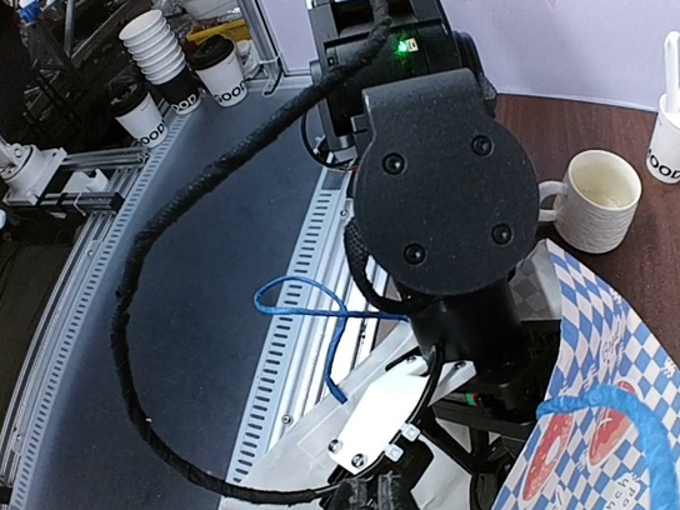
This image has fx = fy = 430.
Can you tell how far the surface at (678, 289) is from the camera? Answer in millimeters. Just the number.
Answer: 398
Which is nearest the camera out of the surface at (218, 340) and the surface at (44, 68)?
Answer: surface at (218, 340)
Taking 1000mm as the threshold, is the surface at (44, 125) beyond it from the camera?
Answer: Yes.
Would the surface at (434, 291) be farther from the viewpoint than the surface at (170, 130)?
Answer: No.
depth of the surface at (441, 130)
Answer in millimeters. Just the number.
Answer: 118
